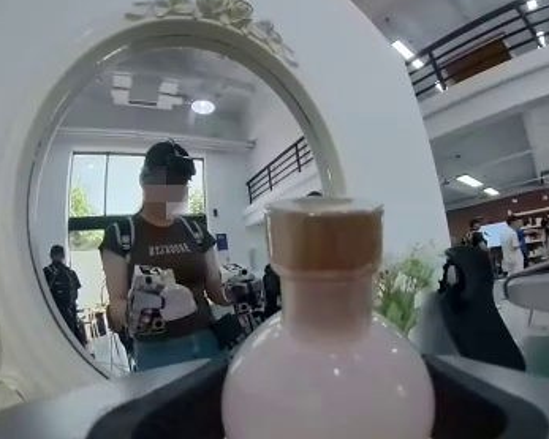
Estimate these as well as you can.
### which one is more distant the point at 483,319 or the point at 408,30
the point at 408,30

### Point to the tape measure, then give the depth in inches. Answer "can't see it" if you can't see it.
can't see it

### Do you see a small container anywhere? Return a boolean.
true

